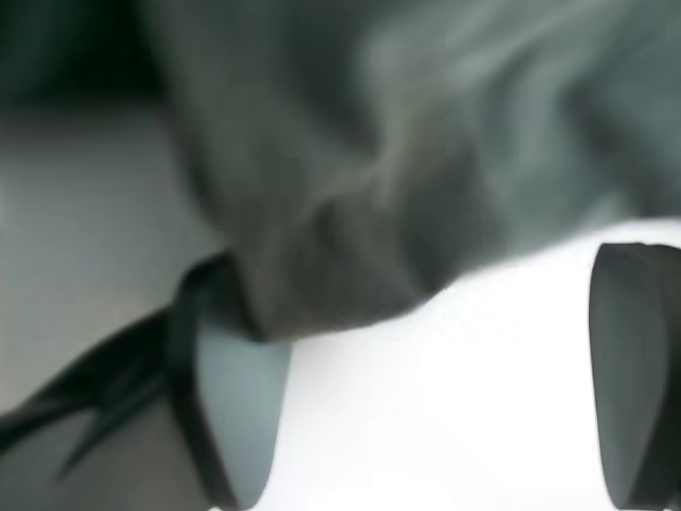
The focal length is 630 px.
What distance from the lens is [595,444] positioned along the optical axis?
0.485 feet

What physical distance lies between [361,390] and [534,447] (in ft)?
0.155

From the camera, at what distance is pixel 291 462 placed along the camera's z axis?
0.122 meters

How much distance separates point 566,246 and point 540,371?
30mm

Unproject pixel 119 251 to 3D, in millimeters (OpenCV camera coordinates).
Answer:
(-36, 0, 112)

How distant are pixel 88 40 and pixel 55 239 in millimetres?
32

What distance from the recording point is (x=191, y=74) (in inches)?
3.82

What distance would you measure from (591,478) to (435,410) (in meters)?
0.051

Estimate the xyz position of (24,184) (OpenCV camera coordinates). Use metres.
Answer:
(-0.048, -0.010, 0.109)

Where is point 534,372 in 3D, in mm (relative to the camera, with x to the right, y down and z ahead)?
(46, 28, 142)

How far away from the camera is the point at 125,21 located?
0.115m

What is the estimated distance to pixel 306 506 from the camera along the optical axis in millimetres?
122

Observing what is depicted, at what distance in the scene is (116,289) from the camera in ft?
0.368

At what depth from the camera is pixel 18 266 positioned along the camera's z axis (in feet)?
0.354

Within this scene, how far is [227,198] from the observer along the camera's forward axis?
98 millimetres

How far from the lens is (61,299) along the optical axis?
0.109m
